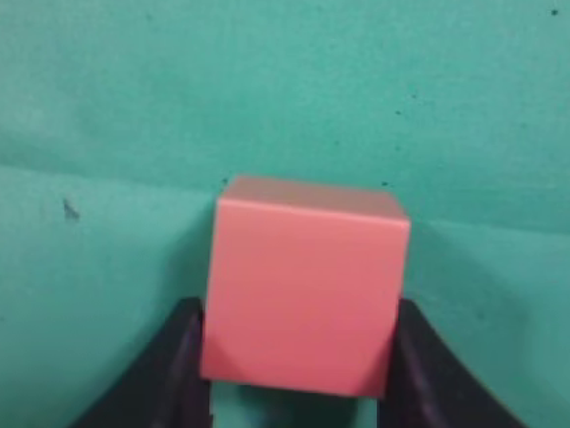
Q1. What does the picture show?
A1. A pinkish-red block sits between two dark gripper fingers, above a green surface with a few dark specks.

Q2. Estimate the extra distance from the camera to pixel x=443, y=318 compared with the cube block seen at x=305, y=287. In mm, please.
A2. 31 millimeters

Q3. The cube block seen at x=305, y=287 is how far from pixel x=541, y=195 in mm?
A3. 62 millimeters

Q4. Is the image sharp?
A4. No, it looks rather soft and blurry.

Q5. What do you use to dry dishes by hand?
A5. A tea towel

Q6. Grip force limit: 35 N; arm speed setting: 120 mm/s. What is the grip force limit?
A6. 35 N

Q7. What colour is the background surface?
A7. The background surface is green.

